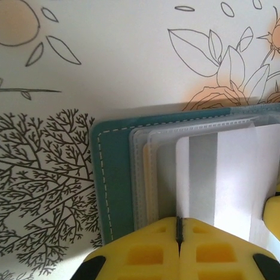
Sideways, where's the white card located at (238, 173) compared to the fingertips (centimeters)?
right 2.6 cm

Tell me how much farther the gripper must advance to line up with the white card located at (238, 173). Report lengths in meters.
0.018 m

